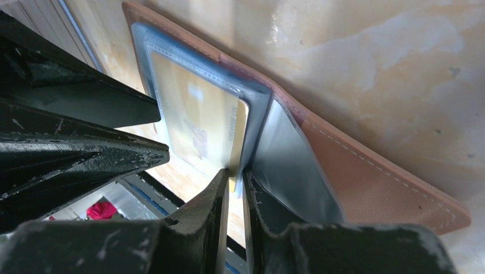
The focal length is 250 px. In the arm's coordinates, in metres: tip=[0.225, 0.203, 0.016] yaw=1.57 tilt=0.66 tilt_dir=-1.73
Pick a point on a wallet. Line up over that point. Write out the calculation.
Wallet: at (337, 184)
Spot straight below the gripper: (241, 167)
Offset right in the image ≈ 0.054 m
Offset up in the image ≈ 0.036 m (measured parallel to the ground, though from here the point appears below the landing spot)
Image right, in the arm's axes = (cos(yaw), sin(yaw)) = (cos(1.57), sin(1.57)) = (0.001, 1.000)
Image up, in the arm's axes = (-sin(yaw), cos(yaw)) = (-1.000, 0.001)
Move = offset right × image right + offset up × image up = 0.054 × (0.001, 1.000) + 0.036 × (-1.000, 0.001) = (-0.036, 0.054) m
New position = tip + move = (0.225, 0.203) + (-0.036, 0.054) = (0.189, 0.257) m
Distance to move = √((-0.036)² + 0.054²) = 0.065 m
Lined up to begin with (within 0.02 m)? 0.065 ≥ 0.02, so no
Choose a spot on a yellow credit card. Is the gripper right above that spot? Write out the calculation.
Yellow credit card: at (206, 112)
Spot straight below the gripper: (241, 167)
Offset right in the image ≈ -0.012 m
Offset up in the image ≈ 0.044 m
Image right, in the arm's axes = (cos(yaw), sin(yaw)) = (cos(1.57), sin(1.57)) = (0.001, 1.000)
Image up, in the arm's axes = (-sin(yaw), cos(yaw)) = (-1.000, 0.001)
Move = offset right × image right + offset up × image up = -0.012 × (0.001, 1.000) + 0.044 × (-1.000, 0.001) = (-0.044, -0.012) m
New position = tip + move = (0.225, 0.203) + (-0.044, -0.012) = (0.181, 0.191) m
Distance to move = √((-0.044)² + (-0.012)²) = 0.046 m
Lined up (within 0.02 m)? 0.046 ≥ 0.02, so no
